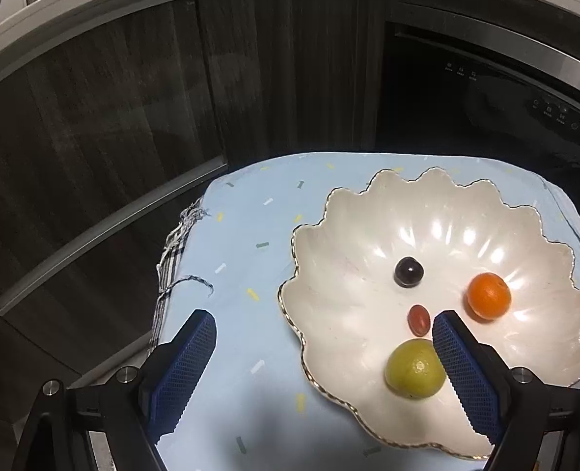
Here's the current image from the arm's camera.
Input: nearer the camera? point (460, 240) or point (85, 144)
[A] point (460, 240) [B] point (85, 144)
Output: [A]
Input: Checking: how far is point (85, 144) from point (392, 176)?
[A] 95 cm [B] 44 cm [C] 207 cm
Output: [B]
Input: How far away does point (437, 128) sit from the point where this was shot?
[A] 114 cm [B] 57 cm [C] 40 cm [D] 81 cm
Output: [B]
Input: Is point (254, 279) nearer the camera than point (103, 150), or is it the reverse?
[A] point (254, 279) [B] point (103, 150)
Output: [A]
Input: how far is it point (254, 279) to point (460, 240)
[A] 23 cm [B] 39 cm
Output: [A]
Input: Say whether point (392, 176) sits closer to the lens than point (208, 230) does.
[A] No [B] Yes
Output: [B]
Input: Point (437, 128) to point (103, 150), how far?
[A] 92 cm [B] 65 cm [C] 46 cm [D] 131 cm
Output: [B]
